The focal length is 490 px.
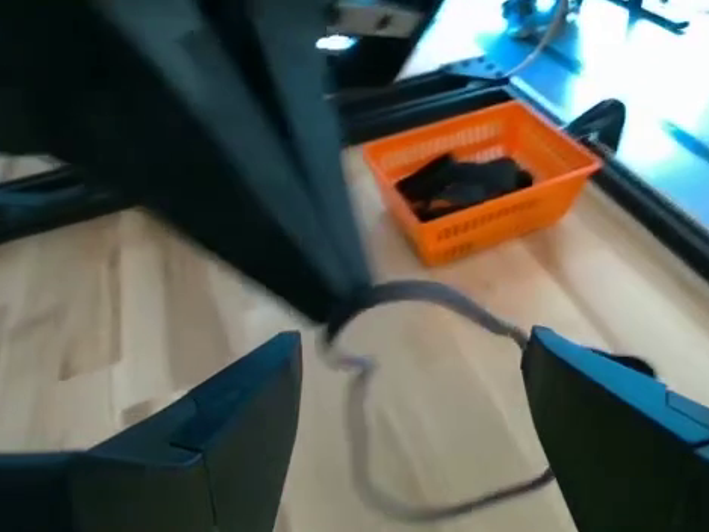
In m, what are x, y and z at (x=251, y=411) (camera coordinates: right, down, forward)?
(-0.015, 0.021, 0.071)

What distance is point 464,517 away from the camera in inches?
9.99

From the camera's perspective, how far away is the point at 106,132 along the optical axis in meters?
0.09

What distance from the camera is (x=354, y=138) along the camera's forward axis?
49.8 centimetres

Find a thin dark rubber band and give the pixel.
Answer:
(442, 307)

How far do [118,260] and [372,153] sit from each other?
0.764 feet

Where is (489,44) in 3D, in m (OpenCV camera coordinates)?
(0.707, -1.161, 2.543)

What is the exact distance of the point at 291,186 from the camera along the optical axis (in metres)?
0.08

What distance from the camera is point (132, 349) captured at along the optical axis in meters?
0.36

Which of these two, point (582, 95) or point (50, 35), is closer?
point (50, 35)

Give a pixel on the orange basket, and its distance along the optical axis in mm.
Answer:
(484,183), 390 mm

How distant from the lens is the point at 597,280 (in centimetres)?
35.0

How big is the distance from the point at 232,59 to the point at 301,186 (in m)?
0.03

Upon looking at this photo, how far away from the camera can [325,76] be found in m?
0.10

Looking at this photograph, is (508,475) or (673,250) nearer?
(508,475)

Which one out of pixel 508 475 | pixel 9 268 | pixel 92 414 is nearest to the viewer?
pixel 508 475

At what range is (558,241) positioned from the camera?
1.247ft

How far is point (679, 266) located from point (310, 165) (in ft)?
1.18

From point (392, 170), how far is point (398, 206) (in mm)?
65
